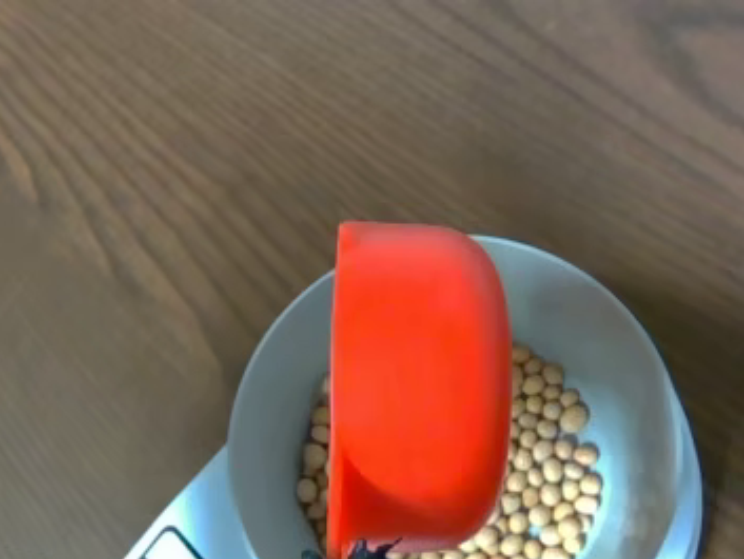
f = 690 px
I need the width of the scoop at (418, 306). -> Roughly 0.027 m.
